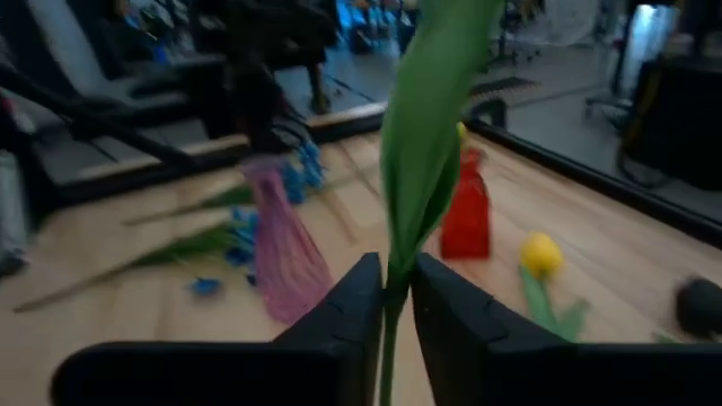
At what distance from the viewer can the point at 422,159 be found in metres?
0.085

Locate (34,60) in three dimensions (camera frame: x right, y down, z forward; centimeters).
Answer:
(-341.1, -149.4, 374.8)

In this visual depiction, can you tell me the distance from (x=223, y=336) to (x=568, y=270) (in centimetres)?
32.4

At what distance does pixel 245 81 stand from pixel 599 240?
0.547 metres

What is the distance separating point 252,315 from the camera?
34.4 centimetres

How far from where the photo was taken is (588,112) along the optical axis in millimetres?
2886

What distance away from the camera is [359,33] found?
208.26 inches

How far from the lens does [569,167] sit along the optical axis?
0.491 meters

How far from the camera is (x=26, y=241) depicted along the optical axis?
1.654 feet

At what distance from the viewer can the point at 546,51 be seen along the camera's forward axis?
482.9 cm

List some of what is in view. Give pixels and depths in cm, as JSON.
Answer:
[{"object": "long leaf", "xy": [434, 103], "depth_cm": 8.3}]

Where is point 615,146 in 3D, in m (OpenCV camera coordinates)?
(1.622, -0.381, 2.349)

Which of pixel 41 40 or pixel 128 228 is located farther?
pixel 41 40

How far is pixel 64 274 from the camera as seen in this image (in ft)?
1.420

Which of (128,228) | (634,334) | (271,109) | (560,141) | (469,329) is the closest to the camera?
(469,329)

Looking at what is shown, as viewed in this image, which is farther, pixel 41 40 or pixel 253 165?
pixel 41 40

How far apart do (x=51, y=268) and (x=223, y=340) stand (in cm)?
29.5

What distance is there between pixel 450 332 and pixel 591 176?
479mm
